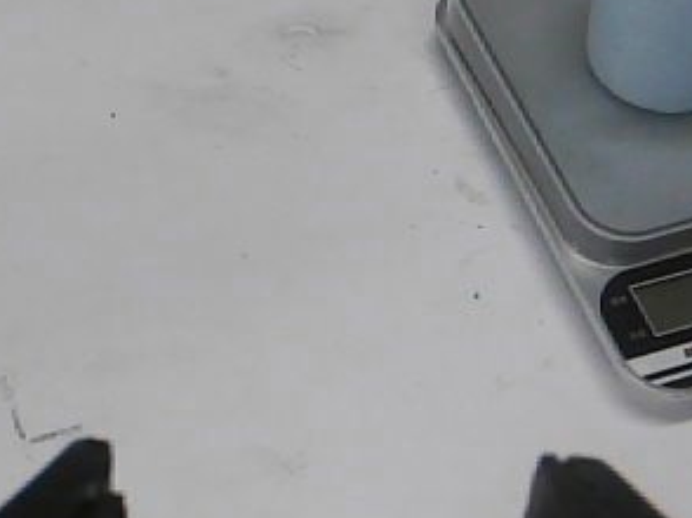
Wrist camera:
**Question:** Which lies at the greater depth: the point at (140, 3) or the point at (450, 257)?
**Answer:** the point at (140, 3)

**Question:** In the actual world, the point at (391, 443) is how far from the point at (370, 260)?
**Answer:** around 0.075 m

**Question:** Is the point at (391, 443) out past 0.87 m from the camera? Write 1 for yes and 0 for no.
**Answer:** 0

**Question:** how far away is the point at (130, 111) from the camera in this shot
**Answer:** around 0.466 m

